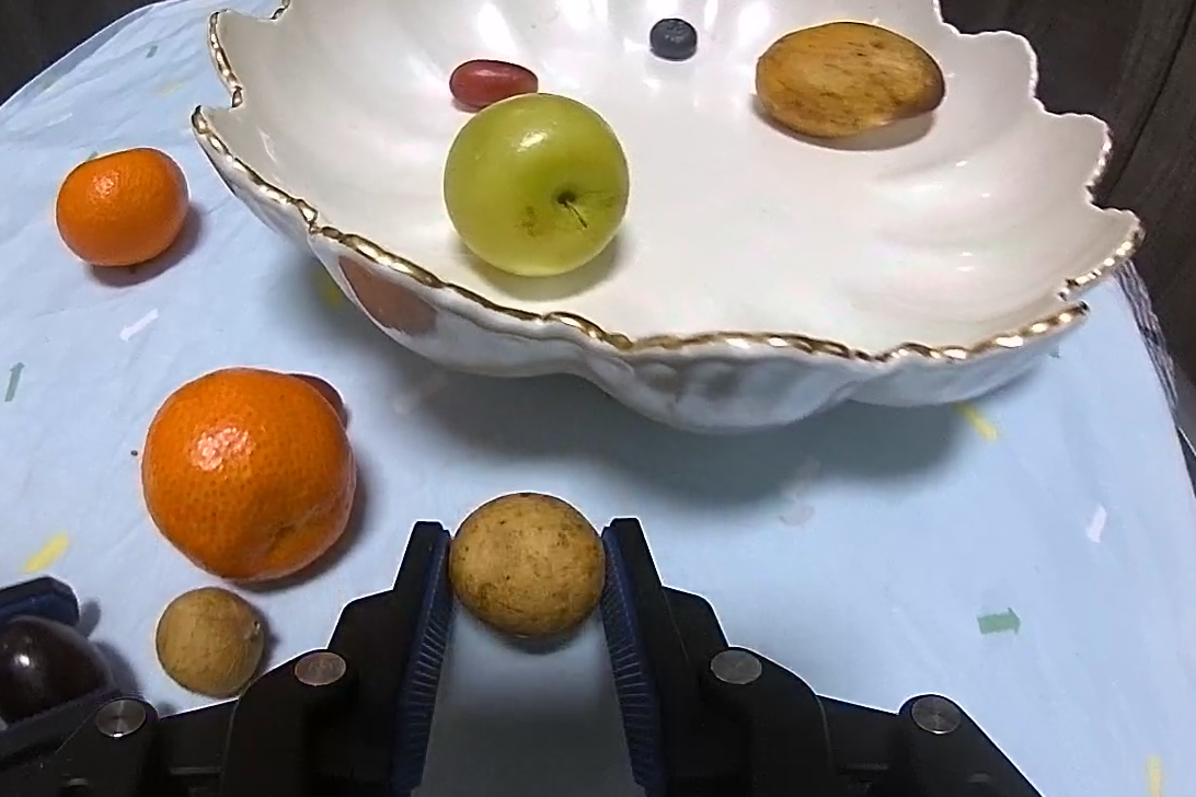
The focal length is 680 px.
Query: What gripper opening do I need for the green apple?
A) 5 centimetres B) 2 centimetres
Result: A) 5 centimetres
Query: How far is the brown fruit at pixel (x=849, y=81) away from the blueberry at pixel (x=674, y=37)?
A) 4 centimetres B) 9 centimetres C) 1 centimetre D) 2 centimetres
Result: B) 9 centimetres
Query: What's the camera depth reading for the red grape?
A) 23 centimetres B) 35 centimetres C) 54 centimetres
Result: A) 23 centimetres
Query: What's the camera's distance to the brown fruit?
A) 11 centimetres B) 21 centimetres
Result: B) 21 centimetres
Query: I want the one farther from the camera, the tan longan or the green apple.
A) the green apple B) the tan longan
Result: A) the green apple
